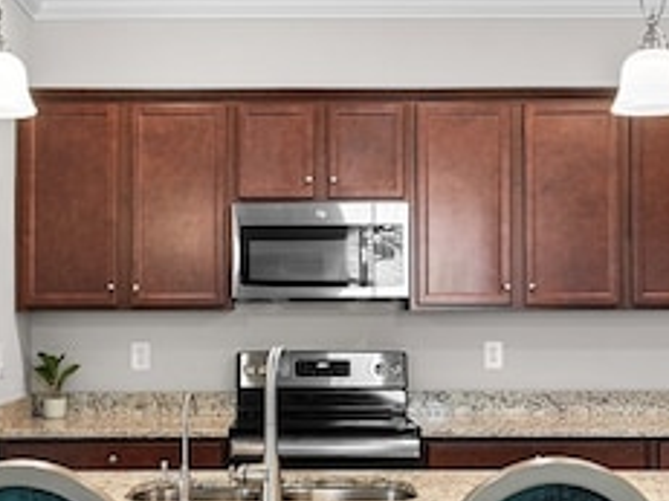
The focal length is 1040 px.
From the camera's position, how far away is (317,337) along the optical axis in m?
4.57

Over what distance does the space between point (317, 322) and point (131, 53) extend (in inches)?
56.1

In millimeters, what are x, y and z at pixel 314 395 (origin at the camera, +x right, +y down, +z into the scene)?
(-91, 633, 4480)

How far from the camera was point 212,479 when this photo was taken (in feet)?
8.38

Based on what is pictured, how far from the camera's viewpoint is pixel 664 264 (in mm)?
4377

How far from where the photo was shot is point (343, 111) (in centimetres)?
439

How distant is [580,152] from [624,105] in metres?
1.97

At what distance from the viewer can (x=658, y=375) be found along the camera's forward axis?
4.63 m

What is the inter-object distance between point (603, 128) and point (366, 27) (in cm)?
110

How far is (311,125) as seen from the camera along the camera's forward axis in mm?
4381

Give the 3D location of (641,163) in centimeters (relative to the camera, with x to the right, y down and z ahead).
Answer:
(126, -35, 440)

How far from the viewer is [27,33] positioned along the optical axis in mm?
4473

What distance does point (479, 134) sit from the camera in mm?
4397

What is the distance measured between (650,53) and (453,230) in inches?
78.6

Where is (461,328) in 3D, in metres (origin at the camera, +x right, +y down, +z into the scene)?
(0.56, 0.35, 4.62)

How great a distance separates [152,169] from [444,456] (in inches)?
65.7

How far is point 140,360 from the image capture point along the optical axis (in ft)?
14.8

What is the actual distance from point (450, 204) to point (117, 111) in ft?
4.71
